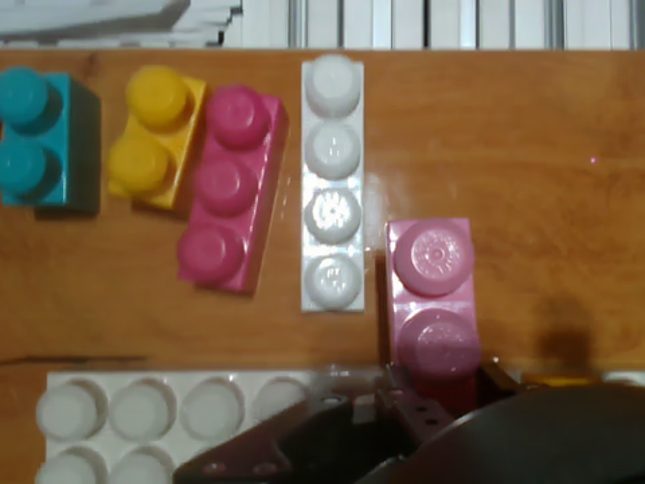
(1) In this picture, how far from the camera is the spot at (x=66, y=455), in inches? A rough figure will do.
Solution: 11 in
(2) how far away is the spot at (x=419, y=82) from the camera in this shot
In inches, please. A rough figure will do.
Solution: 13 in
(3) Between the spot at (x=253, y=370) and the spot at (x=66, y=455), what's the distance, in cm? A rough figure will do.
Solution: 9 cm
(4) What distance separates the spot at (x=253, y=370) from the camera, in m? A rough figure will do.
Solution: 0.29 m
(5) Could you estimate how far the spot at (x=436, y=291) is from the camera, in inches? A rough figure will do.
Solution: 8 in
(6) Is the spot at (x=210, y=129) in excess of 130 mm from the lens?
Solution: yep
